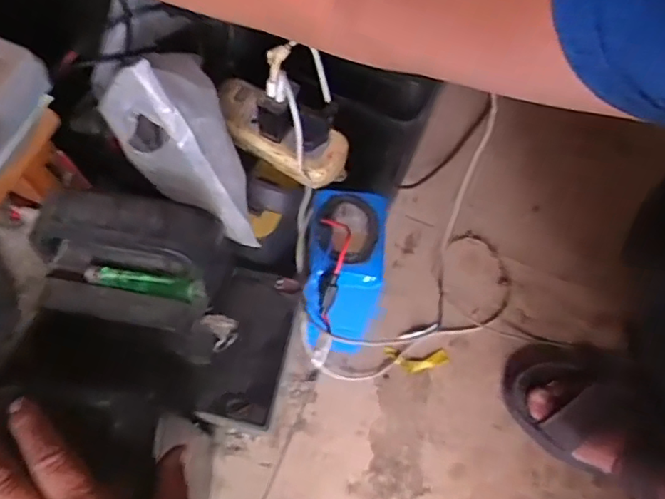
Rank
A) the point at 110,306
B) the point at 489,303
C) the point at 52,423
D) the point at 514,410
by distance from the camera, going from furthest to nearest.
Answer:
the point at 489,303
the point at 514,410
the point at 110,306
the point at 52,423

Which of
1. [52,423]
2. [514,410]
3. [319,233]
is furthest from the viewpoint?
[514,410]

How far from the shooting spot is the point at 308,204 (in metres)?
0.540

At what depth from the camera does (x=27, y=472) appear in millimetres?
288

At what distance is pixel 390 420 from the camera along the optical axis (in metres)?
0.700

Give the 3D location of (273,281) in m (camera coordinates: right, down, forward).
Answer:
(-0.061, 0.033, 0.557)

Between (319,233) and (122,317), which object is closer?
(122,317)

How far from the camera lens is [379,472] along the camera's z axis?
673 mm

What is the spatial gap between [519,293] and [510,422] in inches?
6.93

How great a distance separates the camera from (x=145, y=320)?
38.4 cm

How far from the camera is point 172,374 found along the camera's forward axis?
0.480m

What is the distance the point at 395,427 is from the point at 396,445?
0.022 m

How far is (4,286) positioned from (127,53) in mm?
246

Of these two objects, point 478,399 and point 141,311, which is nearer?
point 141,311

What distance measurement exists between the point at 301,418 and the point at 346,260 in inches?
11.56

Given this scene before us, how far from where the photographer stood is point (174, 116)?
360mm

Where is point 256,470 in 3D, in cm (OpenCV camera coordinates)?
(-9.2, 26.8, 66.1)

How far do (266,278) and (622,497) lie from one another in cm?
51.7

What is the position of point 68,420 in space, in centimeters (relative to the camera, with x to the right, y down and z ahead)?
(-15.5, 10.1, 31.2)

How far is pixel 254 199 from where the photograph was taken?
503 mm

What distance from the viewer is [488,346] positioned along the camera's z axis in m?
0.738

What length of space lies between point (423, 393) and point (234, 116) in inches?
16.72

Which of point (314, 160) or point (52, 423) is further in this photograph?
point (314, 160)
